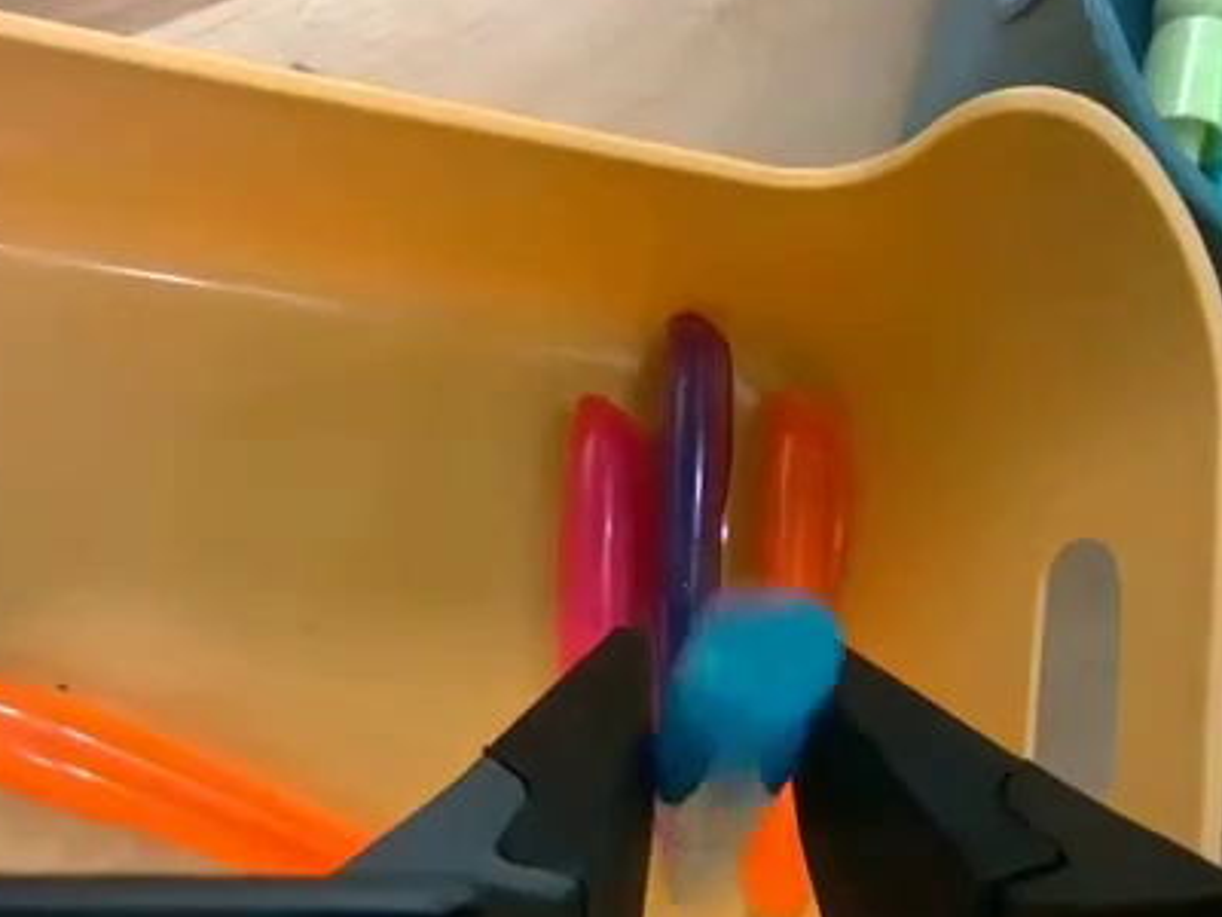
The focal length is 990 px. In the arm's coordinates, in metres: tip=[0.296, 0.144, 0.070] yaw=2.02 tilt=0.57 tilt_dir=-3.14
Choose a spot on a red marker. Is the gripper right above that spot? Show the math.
Red marker: pixel (600, 533)
Where the gripper would land: (608, 678)
Gap right in the picture: about -0.003 m
Gap up in the picture: about 0.023 m
Picture right, in the arm's axes = (cos(yaw), sin(yaw)) = (cos(2.02), sin(2.02)) = (-0.434, 0.901)
Picture up, in the arm's axes = (-sin(yaw), cos(yaw)) = (-0.901, -0.434)
Move = gap right * picture right + gap up * picture up = -0.003 * (-0.434, 0.901) + 0.023 * (-0.901, -0.434) = (-0.019, -0.013) m
Goal = tip + move = (0.296, 0.144) + (-0.019, -0.013) = (0.277, 0.131) m
Length of the move = sqrt((-0.019)^2 + (-0.013)^2) = 0.023 m
Lined up (within 0.02 m)? 0.023 >= 0.02, so no
